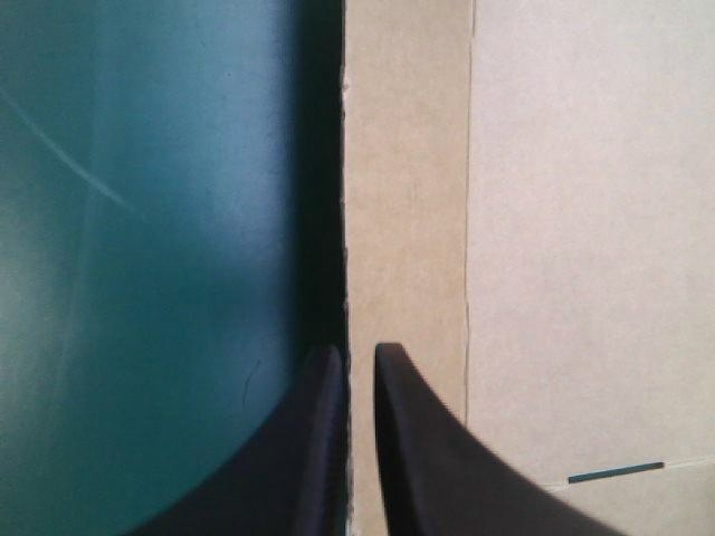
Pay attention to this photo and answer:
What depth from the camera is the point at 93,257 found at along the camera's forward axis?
0.219 m

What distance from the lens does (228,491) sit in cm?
6.7

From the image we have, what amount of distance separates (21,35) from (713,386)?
37.2cm

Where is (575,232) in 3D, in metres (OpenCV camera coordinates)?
(0.112, -0.004, 0.280)

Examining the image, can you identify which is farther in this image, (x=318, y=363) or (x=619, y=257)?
(x=619, y=257)

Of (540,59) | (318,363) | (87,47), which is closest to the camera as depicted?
(318,363)

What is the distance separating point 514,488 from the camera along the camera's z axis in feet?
0.220

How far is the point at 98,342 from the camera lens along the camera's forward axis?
0.221 metres

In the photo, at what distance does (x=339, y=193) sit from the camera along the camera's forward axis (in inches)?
9.65

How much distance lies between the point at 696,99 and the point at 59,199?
1.019 feet

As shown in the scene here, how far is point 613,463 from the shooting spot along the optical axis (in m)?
0.290

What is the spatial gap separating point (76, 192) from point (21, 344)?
62 millimetres

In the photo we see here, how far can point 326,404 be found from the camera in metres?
0.090

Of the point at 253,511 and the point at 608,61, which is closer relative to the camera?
the point at 253,511

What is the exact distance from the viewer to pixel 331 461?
0.272 ft

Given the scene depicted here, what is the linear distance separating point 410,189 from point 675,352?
0.581ft

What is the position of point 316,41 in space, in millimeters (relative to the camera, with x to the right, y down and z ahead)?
(-16, -86, 240)

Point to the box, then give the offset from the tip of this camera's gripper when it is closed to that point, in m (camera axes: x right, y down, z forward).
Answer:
(559,223), offset (0.101, -0.040, 0.157)
